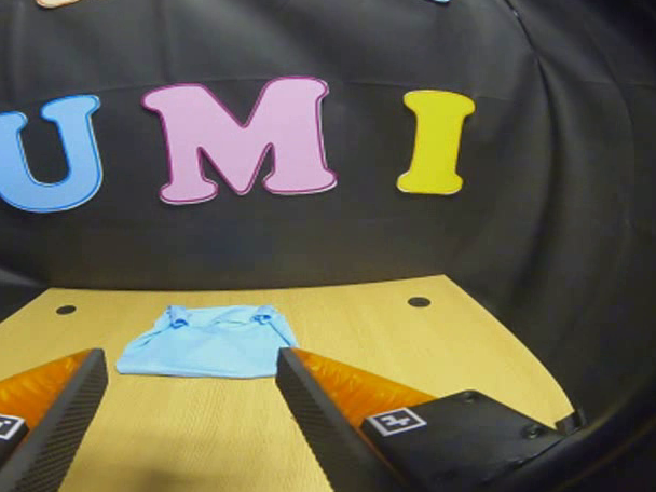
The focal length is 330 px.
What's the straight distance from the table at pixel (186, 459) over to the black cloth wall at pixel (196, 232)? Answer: Estimated: 55.0 centimetres.
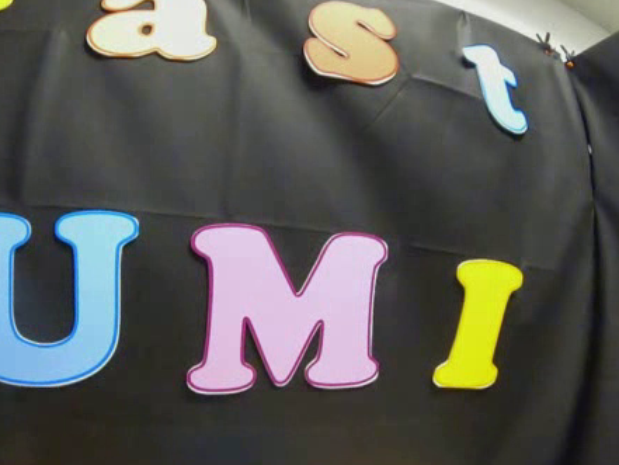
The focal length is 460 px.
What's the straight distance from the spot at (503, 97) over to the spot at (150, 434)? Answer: Estimated: 107.3 centimetres.
